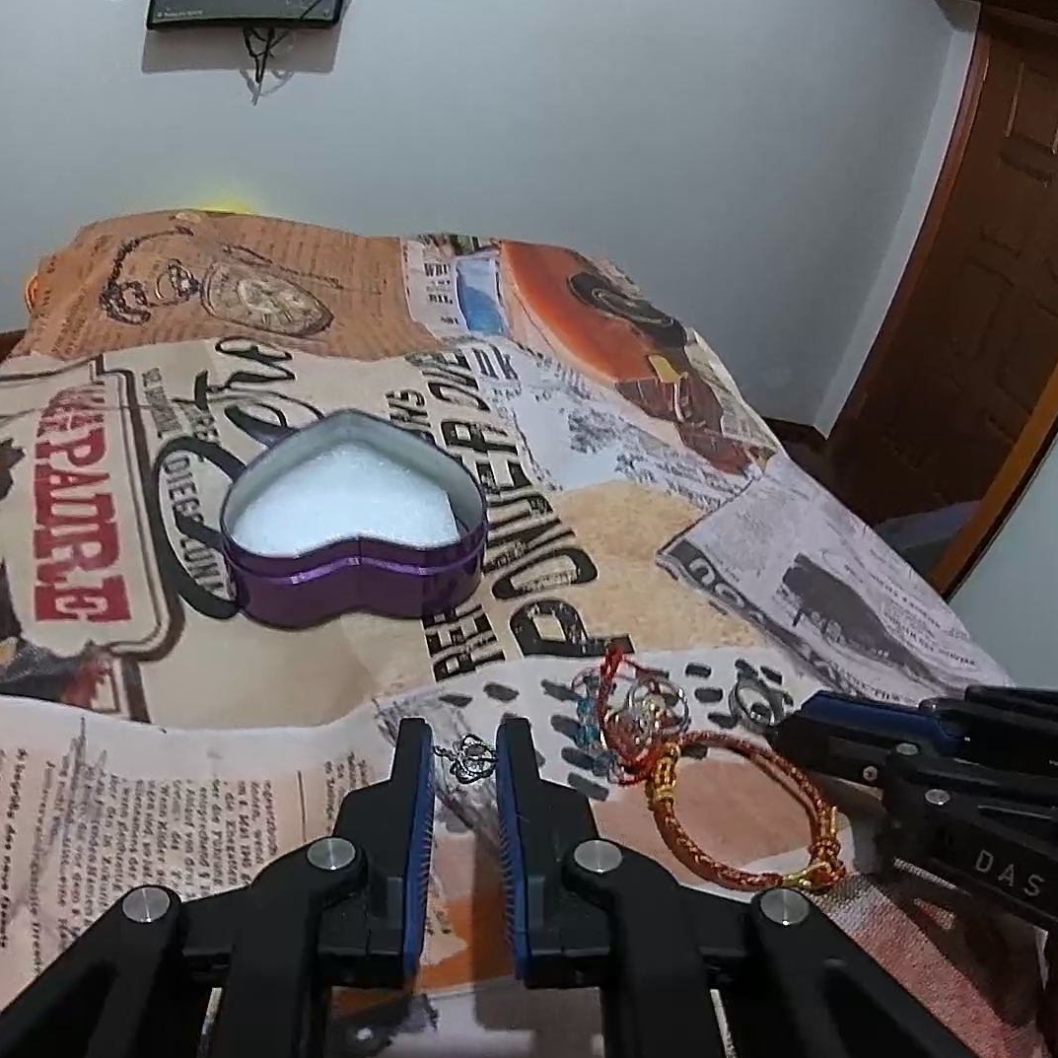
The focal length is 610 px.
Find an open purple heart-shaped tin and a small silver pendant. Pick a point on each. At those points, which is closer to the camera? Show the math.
Open purple heart-shaped tin: at (354, 541), depth: about 20.7 cm
Small silver pendant: at (471, 760), depth: about 16.1 cm
Comparison: 16.1 < 20.7
Answer: small silver pendant
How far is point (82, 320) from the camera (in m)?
0.39
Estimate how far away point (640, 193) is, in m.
1.28
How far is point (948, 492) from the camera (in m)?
1.47
